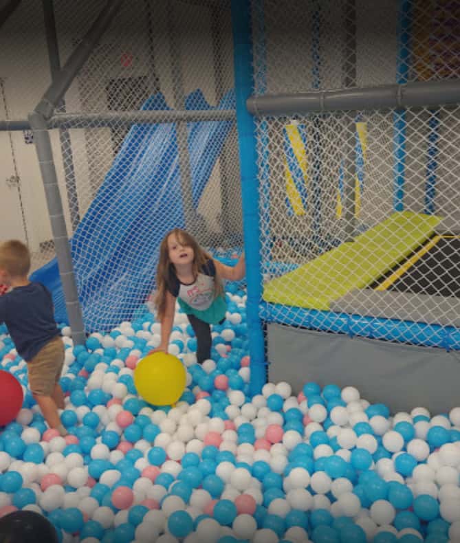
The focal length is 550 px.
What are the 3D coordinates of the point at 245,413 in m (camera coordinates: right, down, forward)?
(0.07, 0.66, 2.57)

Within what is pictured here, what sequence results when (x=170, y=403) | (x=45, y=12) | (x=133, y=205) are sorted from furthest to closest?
(x=133, y=205), (x=45, y=12), (x=170, y=403)

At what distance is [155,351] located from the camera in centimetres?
272

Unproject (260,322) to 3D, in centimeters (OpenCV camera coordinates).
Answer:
(14, 24, 263)

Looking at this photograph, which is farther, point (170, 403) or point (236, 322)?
point (236, 322)

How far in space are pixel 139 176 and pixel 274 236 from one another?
4.34 ft

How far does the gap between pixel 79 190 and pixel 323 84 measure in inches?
113

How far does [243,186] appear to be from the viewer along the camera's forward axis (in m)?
2.43

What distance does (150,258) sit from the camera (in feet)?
14.3

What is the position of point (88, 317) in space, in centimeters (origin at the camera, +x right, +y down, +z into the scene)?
(-97, 32, 377)

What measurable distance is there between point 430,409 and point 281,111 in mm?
1404

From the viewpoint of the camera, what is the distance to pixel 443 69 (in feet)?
14.9

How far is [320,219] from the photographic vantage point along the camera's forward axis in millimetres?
4934

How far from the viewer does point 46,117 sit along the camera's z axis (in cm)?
307

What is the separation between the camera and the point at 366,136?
5078mm

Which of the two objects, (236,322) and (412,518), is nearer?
(412,518)

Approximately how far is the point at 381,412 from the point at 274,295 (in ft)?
2.29

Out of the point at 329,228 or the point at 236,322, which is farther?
the point at 329,228

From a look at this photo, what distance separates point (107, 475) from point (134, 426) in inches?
14.1

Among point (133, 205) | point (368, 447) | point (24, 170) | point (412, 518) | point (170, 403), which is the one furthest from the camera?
point (24, 170)

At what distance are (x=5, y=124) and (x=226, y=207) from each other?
3.00 m

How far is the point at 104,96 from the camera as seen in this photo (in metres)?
5.77

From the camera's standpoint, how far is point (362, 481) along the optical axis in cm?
197
